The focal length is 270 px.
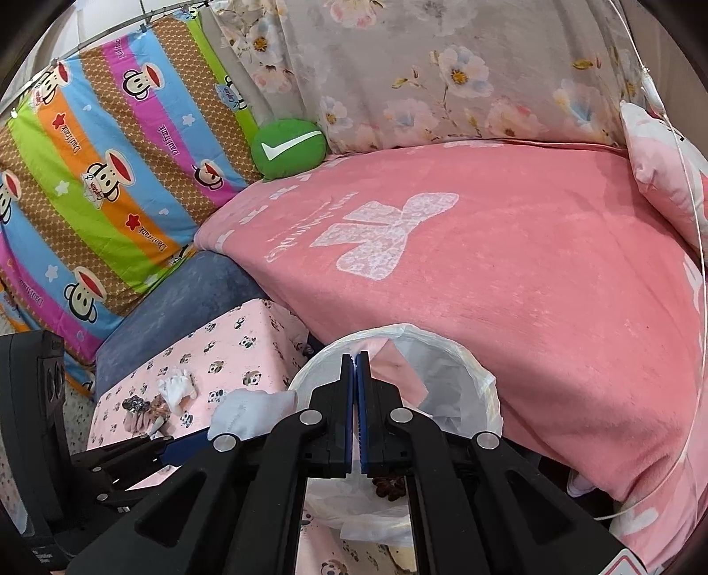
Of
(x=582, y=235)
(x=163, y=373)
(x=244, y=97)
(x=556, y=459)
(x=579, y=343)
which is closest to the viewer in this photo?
(x=579, y=343)

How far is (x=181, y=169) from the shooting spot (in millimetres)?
861

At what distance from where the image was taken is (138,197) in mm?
754

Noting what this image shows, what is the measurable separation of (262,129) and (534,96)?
44.71 inches

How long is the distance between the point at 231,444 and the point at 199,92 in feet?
4.360

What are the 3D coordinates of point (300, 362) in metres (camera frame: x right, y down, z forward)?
(-0.113, 0.133, 0.547)

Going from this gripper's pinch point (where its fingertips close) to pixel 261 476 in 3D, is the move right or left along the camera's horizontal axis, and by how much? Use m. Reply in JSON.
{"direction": "left", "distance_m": 0.024}

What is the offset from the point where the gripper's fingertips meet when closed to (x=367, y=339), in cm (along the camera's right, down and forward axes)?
(1.5, 1.7, 22.5)

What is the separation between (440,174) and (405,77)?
0.404 meters

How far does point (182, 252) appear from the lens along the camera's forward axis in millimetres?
1007

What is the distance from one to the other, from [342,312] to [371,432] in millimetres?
356

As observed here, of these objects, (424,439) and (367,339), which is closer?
(424,439)

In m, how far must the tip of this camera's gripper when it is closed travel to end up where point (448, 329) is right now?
0.195

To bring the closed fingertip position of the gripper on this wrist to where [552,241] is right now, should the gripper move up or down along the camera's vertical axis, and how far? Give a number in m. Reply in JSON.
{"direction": "up", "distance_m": 0.116}

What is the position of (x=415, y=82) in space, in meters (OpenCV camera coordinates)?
(0.183, -0.663, 0.640)

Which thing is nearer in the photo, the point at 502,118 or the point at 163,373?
the point at 163,373

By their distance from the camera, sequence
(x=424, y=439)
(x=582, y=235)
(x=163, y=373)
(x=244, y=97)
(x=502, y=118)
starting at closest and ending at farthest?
(x=424, y=439)
(x=582, y=235)
(x=163, y=373)
(x=502, y=118)
(x=244, y=97)

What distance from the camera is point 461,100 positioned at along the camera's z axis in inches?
23.93

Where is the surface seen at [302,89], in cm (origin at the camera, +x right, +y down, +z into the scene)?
(-22.6, -87.5, 89.1)

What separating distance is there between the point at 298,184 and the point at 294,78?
0.510m

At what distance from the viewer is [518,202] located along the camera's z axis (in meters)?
0.399

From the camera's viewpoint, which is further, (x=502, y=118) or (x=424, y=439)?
(x=502, y=118)

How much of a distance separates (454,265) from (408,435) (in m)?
0.320

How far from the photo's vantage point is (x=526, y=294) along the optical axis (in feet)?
0.904

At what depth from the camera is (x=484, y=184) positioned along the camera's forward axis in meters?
0.483

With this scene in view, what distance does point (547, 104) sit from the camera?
44.4 centimetres

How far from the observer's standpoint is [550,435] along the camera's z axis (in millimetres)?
237
